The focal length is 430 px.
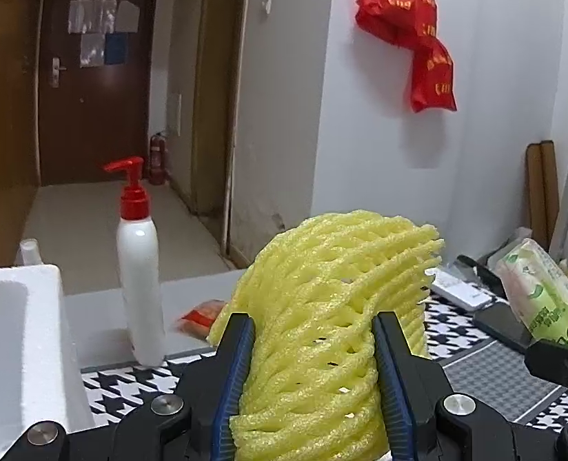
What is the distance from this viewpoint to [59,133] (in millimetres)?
3327

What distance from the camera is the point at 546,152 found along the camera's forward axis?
206.4 cm

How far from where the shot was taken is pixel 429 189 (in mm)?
1771

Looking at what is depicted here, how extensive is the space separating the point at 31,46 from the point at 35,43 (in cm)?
20.1

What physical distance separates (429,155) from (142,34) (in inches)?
113.34

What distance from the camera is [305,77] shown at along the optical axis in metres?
1.490

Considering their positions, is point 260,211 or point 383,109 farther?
point 260,211

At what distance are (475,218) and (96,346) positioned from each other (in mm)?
1980

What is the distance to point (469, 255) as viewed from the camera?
206.8 cm

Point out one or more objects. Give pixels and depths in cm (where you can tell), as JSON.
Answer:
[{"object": "yellow foam mesh sleeve", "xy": [333, 342]}, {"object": "white pump bottle", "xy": [140, 287], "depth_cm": 36.2}]

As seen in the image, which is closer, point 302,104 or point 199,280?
point 199,280

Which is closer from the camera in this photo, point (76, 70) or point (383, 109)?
point (383, 109)

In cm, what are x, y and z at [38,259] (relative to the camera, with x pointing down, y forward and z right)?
(2.9, 34.8, -22.8)

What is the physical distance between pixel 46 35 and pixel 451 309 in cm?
378.1

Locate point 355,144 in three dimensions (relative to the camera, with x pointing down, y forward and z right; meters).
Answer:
(-0.315, 1.521, 0.260)

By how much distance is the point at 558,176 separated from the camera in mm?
2107

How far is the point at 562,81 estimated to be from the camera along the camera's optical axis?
198.0cm

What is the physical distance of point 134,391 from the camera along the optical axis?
0.360 m
